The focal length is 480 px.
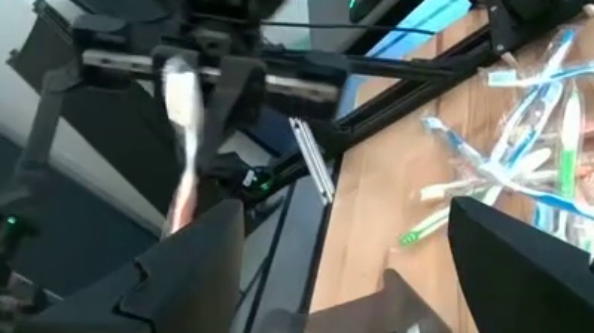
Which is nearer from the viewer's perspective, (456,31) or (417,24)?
(456,31)

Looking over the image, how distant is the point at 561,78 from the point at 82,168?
9.281 ft

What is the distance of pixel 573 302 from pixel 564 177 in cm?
40.2

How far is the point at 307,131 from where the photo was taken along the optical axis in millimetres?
777

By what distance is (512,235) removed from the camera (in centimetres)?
8.2

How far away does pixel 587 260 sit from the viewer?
0.073 m

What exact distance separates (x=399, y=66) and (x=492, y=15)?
0.149m

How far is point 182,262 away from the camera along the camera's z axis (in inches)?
2.92

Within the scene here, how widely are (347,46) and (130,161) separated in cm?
199.3

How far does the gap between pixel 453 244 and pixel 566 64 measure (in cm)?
49.0

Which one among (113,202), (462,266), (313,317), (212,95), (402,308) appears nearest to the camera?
(462,266)

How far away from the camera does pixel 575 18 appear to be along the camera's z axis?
0.553m

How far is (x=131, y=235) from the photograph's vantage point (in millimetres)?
2784

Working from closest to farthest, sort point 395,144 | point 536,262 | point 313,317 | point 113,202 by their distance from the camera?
point 536,262 → point 313,317 → point 395,144 → point 113,202

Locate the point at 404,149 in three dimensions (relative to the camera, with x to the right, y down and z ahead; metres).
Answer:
(0.151, -0.025, 0.676)

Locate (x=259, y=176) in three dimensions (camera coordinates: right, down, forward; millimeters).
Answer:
(-74, 18, 969)

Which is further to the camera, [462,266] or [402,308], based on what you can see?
[402,308]

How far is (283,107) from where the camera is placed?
34.8cm

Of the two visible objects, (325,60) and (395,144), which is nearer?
(325,60)

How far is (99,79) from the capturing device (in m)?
0.338

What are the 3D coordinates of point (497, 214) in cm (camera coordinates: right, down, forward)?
(3.9, 0.9, 9.3)

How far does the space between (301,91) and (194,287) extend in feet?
0.884

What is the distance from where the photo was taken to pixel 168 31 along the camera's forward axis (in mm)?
307
